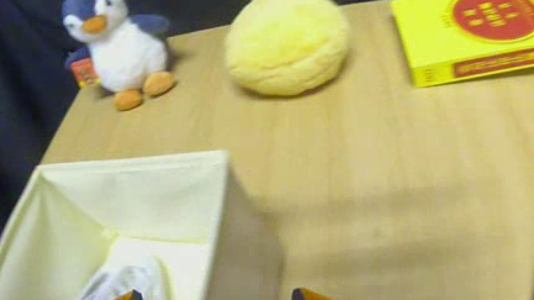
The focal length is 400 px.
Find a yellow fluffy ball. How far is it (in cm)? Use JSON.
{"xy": [287, 41], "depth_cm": 46.0}
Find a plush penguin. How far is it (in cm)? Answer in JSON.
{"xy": [117, 41], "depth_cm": 59.5}
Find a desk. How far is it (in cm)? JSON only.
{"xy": [422, 190], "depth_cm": 36.3}
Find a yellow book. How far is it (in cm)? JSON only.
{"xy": [492, 26], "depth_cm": 39.9}
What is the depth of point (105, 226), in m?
0.409
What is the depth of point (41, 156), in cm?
106.5
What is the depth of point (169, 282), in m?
0.384
